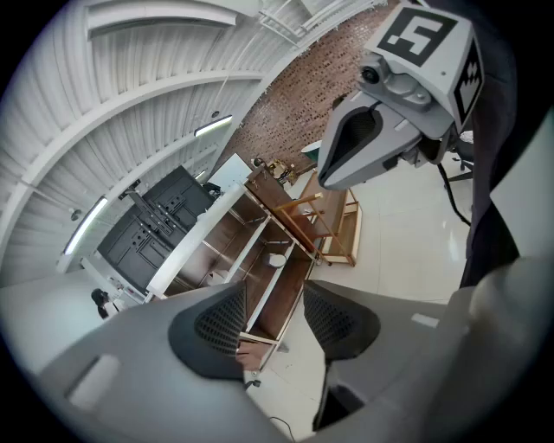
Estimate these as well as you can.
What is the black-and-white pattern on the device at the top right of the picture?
A square fiducial marker

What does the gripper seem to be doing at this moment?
Its jaws are open and empty in front of a shelving unit, so it may be about to reach for something.

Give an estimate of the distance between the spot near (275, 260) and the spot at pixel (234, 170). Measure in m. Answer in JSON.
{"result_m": 2.96}

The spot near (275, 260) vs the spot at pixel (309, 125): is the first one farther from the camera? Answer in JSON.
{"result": false}

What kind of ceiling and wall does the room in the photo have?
It has a pale corrugated ceiling and a brick wall.

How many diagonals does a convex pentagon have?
A convex pentagon has five diagonals.

